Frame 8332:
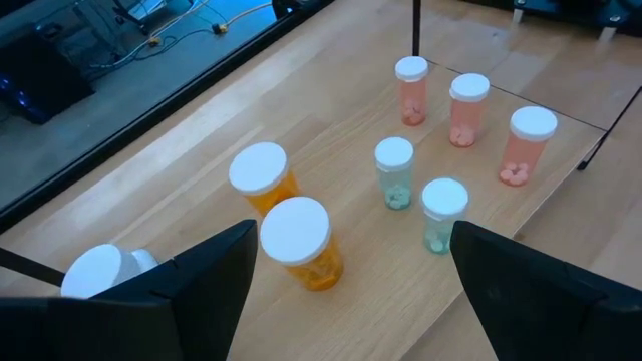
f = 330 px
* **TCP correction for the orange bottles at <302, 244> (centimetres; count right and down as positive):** [-2.3, +4.4]
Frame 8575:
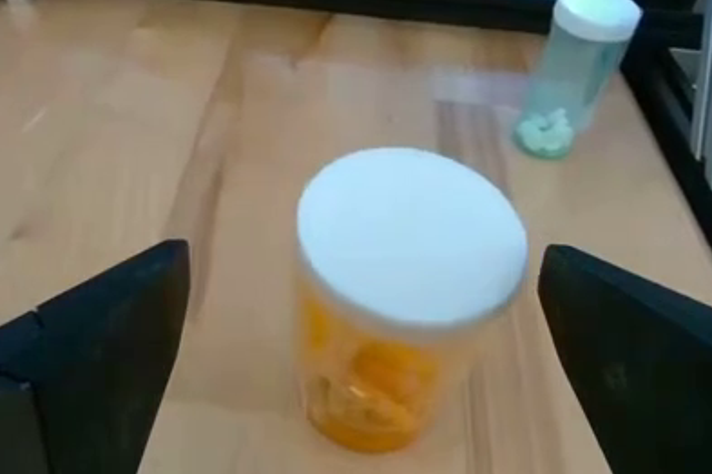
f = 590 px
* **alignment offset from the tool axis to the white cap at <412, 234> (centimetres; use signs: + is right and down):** [+0.9, -0.5]
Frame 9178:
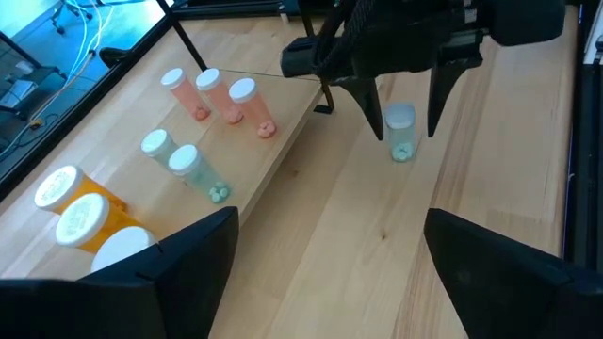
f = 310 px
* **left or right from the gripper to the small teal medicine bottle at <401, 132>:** right
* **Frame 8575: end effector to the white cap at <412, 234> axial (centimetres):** 0.7
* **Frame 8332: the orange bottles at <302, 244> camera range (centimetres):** 19.3
